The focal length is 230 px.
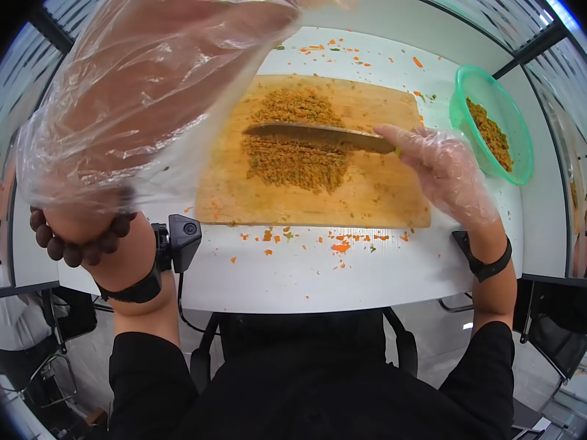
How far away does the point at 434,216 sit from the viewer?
0.972 feet

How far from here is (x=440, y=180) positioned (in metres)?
0.192

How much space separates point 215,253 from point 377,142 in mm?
241

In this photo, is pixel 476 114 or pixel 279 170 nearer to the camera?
pixel 279 170

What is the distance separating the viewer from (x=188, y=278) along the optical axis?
0.274 meters

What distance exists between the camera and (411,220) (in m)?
0.273

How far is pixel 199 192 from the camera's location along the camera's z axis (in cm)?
26.7

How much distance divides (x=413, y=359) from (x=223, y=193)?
0.498 metres

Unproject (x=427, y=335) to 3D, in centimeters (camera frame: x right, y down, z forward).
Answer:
(79.3, 67.7, 103.0)

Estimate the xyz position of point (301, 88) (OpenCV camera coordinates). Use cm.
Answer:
(1.0, -18.8, 28.2)

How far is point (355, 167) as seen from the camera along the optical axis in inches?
10.85

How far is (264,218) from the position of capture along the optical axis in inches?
10.47

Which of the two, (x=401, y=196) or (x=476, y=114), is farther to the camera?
(x=476, y=114)

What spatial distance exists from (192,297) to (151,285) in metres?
0.126

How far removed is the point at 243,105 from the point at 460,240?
37.5cm

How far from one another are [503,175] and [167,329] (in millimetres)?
490

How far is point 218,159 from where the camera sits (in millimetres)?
271

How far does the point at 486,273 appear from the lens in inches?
8.08

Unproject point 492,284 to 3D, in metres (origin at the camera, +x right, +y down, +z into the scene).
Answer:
(0.283, 0.087, 0.217)

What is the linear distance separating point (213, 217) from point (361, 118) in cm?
23.5
